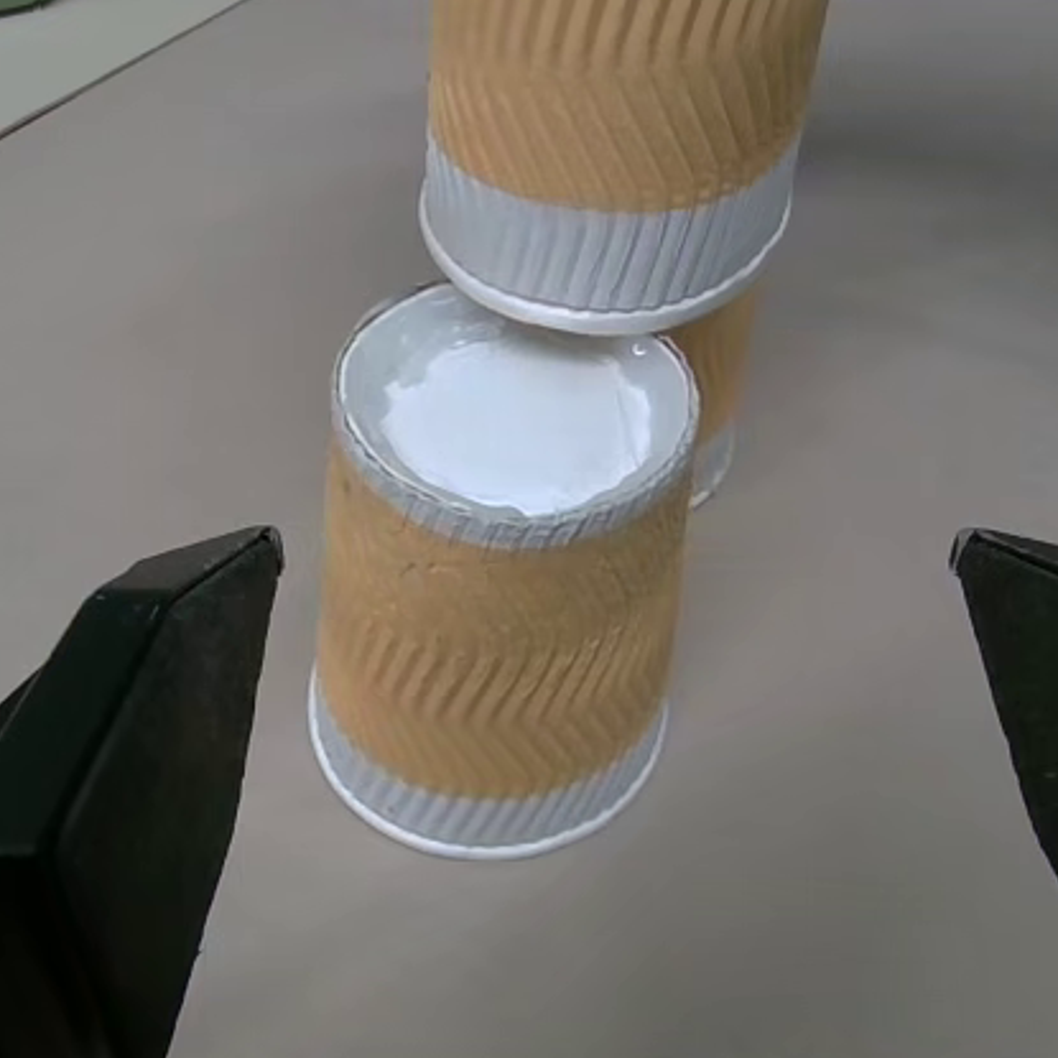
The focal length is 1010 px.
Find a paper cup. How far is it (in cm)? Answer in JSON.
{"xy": [511, 460], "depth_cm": 13.3}
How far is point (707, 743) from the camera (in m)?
0.199
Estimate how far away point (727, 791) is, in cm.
19.2
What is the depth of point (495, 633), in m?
0.142
